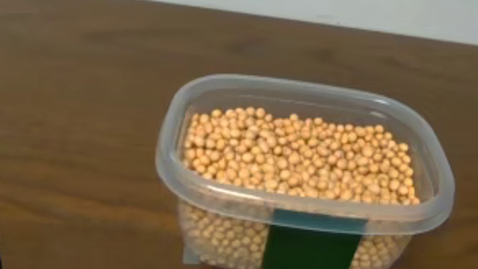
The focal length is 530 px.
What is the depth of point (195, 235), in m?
0.283
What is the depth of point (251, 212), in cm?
25.0
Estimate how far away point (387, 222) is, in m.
0.251
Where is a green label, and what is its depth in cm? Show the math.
Pixel: (308, 255)
Edge pixels: (267, 238), (352, 258)
Apparent span = sqrt((352 - 267)^2 + (258 - 238)^2) = 87 px
Actual span ≈ 4.6 cm
Distance from the camera = focal length * actual span / apparent span = 530 * 4.6 / 87 = 28.0 cm
